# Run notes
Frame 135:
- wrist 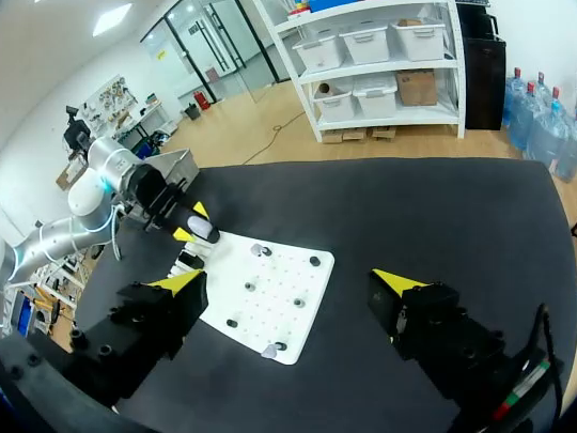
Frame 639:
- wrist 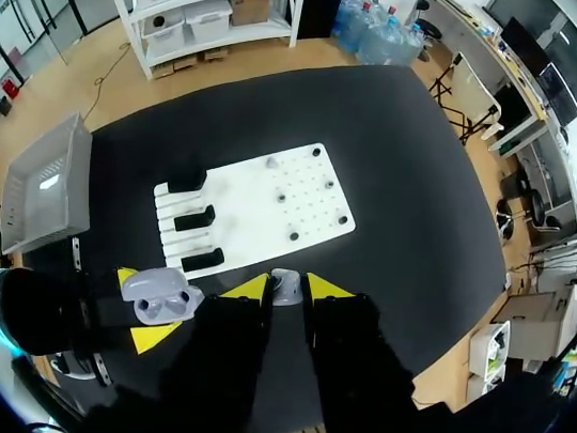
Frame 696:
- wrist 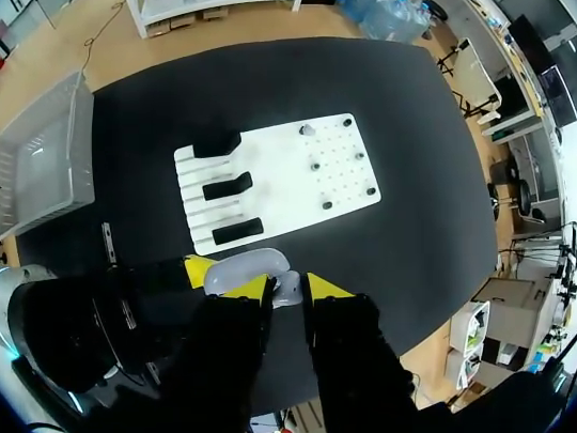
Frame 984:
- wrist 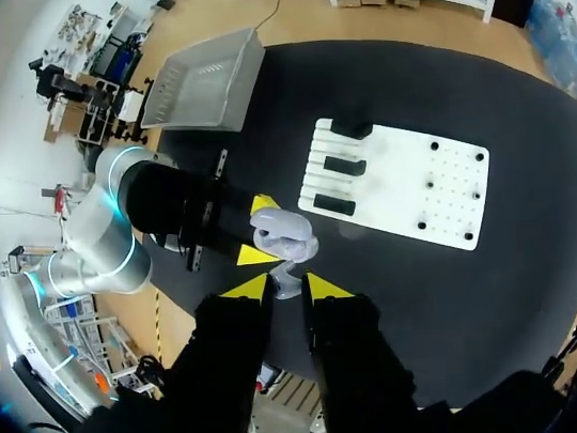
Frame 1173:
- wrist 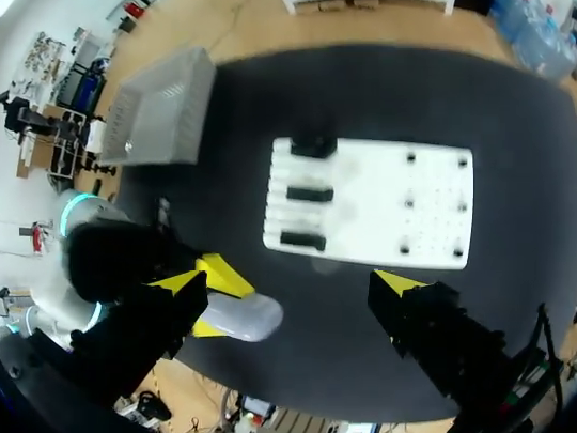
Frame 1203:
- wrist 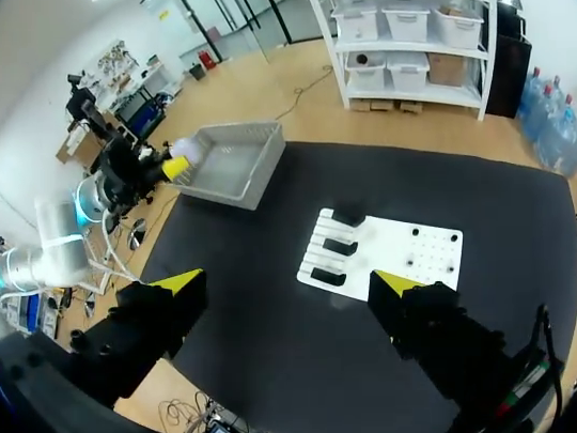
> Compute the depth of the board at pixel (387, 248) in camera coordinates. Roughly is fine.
38 cm.
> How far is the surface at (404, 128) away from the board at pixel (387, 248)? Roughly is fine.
140 cm.
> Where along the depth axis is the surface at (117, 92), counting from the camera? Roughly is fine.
267 cm.
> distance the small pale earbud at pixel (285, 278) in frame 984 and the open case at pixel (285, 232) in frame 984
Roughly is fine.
6 cm.
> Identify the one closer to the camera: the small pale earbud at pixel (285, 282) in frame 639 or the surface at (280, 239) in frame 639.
The small pale earbud at pixel (285, 282) in frame 639.
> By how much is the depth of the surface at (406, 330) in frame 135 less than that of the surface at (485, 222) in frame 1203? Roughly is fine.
25 cm.
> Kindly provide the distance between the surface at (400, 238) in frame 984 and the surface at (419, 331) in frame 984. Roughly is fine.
17 cm.
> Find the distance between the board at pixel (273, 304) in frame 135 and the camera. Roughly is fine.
29 cm.
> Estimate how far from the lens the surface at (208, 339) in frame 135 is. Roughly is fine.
29 cm.
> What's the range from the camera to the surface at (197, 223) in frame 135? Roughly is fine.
37 cm.
